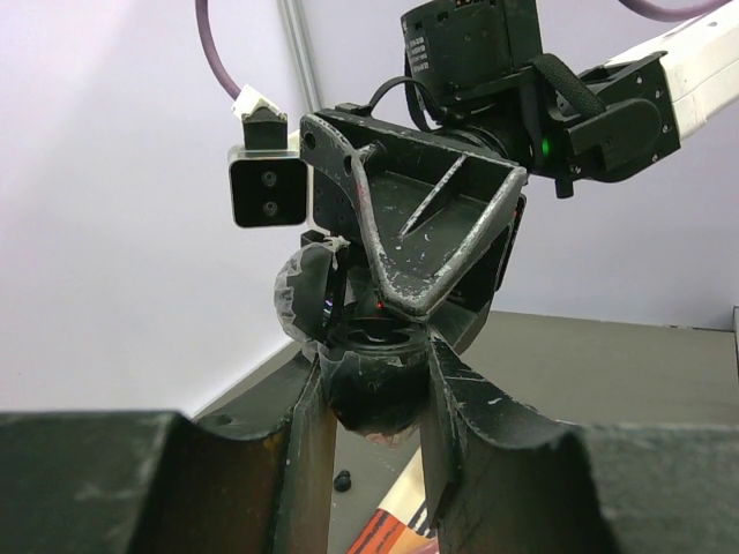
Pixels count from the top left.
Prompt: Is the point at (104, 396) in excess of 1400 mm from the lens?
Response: Nope.

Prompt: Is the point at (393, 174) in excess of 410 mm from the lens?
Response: Nope.

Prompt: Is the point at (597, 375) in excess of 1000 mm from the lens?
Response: Nope.

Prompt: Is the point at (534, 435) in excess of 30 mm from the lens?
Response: Yep.

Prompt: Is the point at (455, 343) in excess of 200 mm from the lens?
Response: Nope.

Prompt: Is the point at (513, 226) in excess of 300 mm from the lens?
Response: Nope.

